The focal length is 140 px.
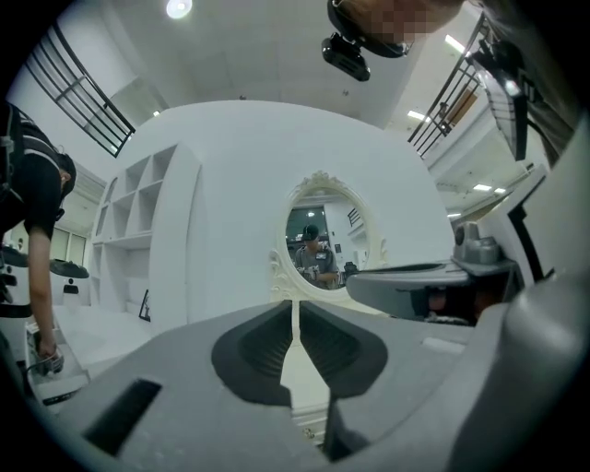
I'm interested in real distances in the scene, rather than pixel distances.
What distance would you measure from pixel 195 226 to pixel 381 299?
948 millimetres

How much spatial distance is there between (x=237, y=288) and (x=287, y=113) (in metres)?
1.440

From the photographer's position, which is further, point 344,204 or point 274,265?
point 344,204

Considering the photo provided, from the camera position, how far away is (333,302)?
59.9 centimetres

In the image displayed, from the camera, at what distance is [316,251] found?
2.385ft

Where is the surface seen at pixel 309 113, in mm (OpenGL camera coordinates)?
(122, 1091, -1038)

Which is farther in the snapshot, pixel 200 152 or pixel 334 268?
pixel 200 152

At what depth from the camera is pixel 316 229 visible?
0.764 m

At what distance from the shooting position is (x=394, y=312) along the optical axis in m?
0.074

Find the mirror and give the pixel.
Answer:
(323, 234)

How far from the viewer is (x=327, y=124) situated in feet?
3.229

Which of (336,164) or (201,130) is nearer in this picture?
(336,164)

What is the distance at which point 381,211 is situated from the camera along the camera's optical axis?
29.63 inches

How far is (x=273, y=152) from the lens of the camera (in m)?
0.887

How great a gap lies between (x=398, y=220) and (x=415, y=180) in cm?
45.4

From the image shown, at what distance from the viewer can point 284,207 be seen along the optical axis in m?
0.757

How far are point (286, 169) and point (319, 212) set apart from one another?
35.5 cm

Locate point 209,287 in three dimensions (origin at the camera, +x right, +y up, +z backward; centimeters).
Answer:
(-46.3, -29.0, -65.2)
